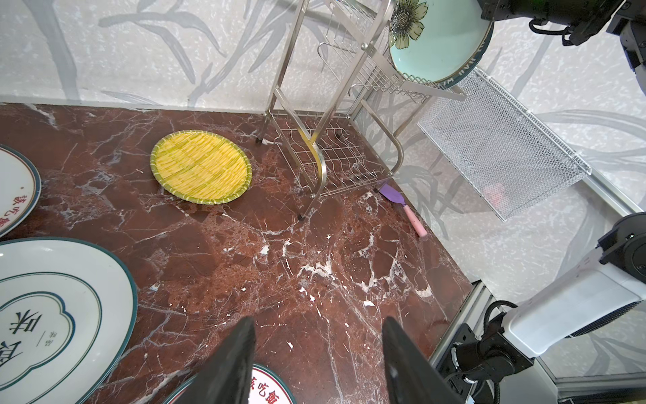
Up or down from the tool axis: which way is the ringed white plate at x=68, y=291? down
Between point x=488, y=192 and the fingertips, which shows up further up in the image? point x=488, y=192
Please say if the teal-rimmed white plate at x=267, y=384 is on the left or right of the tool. left
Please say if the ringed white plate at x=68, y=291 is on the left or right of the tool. left
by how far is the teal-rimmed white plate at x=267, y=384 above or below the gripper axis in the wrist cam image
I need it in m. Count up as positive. -0.262
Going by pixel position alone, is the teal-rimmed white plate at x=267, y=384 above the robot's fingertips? no
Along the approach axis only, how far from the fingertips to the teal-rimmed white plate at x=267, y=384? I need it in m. 0.112
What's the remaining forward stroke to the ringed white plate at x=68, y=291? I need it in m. 0.144
